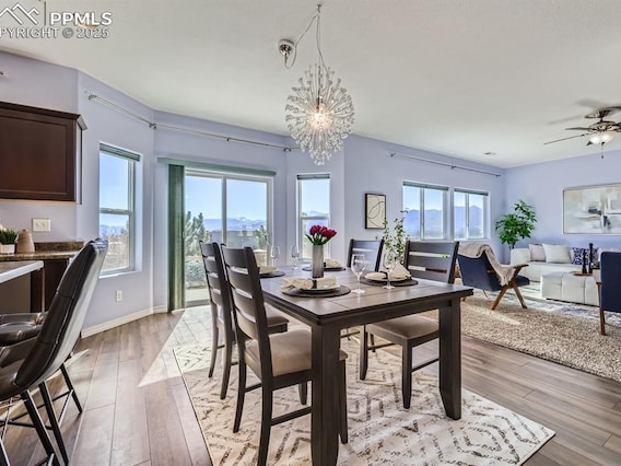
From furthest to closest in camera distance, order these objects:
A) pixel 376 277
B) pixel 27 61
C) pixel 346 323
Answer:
1. pixel 27 61
2. pixel 376 277
3. pixel 346 323

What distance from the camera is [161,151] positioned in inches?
165

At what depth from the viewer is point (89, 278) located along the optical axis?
1149mm

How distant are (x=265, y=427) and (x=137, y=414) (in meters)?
1.01

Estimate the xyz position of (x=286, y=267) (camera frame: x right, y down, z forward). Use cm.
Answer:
(-20, 30, 277)

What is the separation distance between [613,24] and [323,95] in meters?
2.19

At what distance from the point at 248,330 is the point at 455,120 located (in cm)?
422

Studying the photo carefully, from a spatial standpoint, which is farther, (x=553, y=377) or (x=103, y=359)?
(x=103, y=359)

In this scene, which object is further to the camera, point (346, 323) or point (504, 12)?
point (504, 12)

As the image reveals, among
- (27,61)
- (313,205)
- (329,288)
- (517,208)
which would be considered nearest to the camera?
(329,288)

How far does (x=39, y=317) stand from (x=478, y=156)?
7.14 m

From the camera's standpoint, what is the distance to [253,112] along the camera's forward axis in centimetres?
411

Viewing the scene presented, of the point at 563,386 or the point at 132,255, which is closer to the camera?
the point at 563,386

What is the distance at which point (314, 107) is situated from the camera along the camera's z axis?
257cm

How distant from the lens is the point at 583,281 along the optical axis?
169 inches

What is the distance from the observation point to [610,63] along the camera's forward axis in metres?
2.74

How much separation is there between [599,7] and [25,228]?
16.0ft

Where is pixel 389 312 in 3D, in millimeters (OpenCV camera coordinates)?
(386, 383, 1502)

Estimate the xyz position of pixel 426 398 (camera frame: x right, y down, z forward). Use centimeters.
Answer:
(75, 107, 199)

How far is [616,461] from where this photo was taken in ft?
4.64

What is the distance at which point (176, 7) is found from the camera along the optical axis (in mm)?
2200

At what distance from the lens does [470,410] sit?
1830 millimetres

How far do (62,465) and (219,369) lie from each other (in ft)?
3.68
